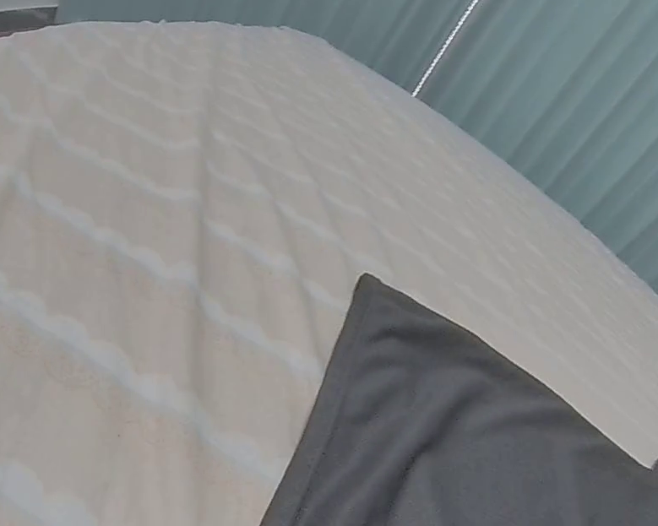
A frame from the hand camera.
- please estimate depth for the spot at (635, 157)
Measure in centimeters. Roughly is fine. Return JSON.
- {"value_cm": 149}
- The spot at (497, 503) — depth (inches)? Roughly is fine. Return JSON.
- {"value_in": 10}
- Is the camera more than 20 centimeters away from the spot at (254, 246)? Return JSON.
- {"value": true}
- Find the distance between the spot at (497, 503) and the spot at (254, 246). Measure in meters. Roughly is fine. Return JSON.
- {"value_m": 0.25}
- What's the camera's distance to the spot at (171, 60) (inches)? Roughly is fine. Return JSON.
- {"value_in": 24}
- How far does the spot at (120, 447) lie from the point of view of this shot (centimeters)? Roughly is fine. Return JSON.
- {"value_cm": 17}
